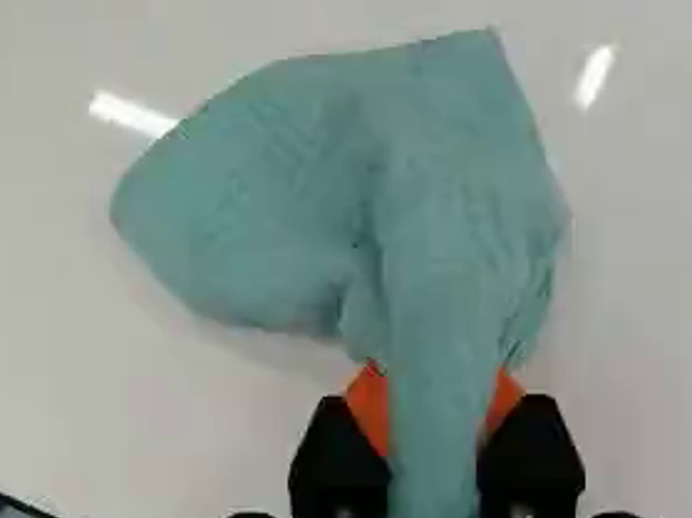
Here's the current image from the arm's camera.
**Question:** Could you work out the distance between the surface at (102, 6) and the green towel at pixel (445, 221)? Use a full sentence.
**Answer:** The 3D distance between the surface at (102, 6) and the green towel at pixel (445, 221) comes to 0.230 m.

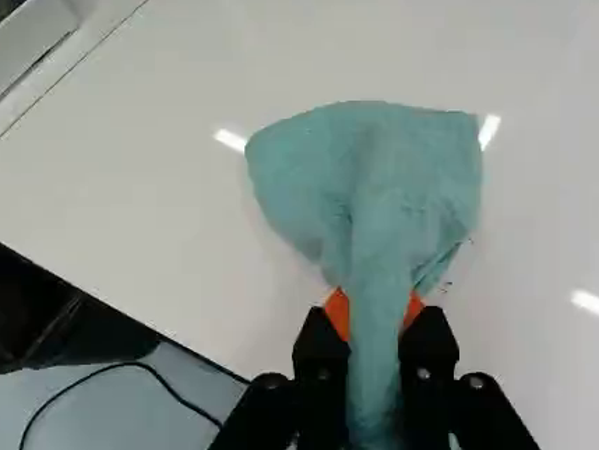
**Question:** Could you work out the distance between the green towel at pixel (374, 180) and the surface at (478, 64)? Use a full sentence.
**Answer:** The 3D distance between the green towel at pixel (374, 180) and the surface at (478, 64) comes to 0.196 m.

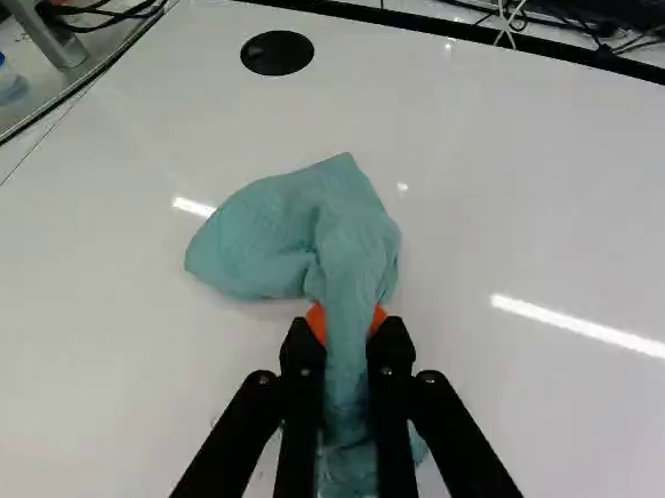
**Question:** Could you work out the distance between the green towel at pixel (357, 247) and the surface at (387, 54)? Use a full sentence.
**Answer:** The 3D distance between the green towel at pixel (357, 247) and the surface at (387, 54) comes to 0.308 m.

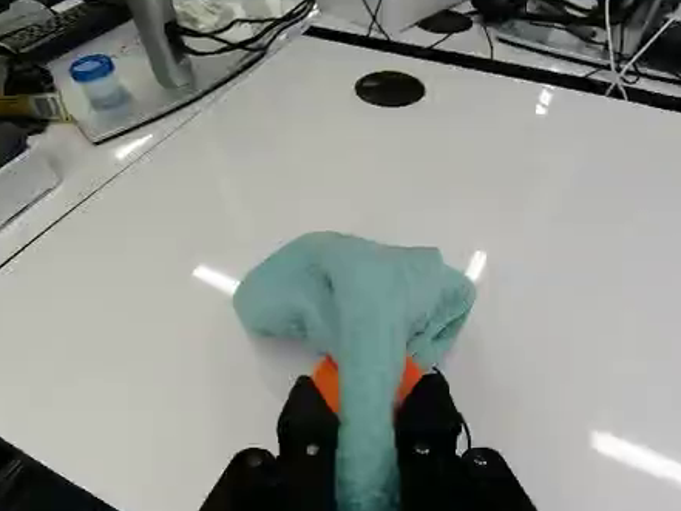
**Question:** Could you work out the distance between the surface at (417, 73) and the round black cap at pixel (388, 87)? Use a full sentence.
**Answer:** The 3D distance between the surface at (417, 73) and the round black cap at pixel (388, 87) comes to 0.058 m.

